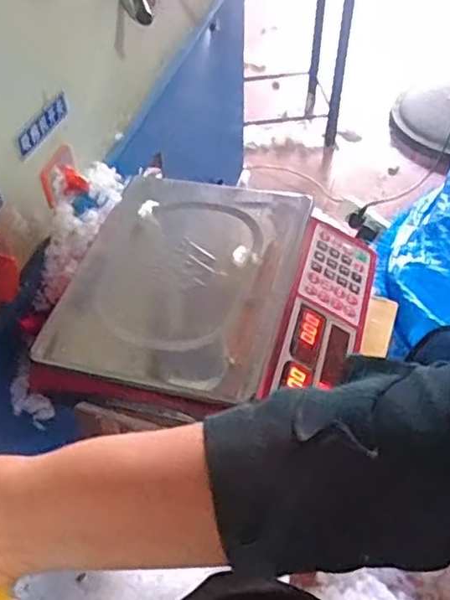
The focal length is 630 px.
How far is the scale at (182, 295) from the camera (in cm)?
67.7
